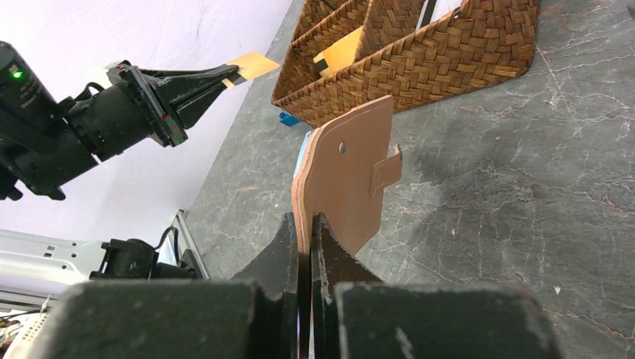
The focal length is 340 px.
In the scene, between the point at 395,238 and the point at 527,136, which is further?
the point at 395,238

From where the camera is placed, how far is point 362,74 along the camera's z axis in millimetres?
295

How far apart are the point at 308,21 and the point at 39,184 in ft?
1.164

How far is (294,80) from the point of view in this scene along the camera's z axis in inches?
17.04

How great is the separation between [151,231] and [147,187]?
114mm

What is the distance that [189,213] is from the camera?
0.767m

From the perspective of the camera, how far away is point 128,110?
29.7 cm

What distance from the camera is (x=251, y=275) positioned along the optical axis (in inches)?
3.16

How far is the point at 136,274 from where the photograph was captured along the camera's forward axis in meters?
0.496

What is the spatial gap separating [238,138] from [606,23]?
59.4 centimetres

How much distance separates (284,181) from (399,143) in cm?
19.7

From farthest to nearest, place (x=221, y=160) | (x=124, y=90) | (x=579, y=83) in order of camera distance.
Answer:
(x=221, y=160)
(x=124, y=90)
(x=579, y=83)

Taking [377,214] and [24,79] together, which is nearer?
[377,214]

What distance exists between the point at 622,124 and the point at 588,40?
6.9 cm

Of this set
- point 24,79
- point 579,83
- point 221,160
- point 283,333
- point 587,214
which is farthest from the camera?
point 221,160

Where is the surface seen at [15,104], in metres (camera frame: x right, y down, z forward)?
(-0.226, -0.056, 0.247)

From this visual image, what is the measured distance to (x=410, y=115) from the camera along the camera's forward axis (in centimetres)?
32.5

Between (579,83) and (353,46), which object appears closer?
(579,83)

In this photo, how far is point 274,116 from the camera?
59.2 centimetres

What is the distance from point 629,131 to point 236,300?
0.784 ft

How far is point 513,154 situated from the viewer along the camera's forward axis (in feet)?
0.762

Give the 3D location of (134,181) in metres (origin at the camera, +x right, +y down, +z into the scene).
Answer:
(-0.425, 0.004, 0.773)

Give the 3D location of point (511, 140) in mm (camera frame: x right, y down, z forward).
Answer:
(135, -27, 237)
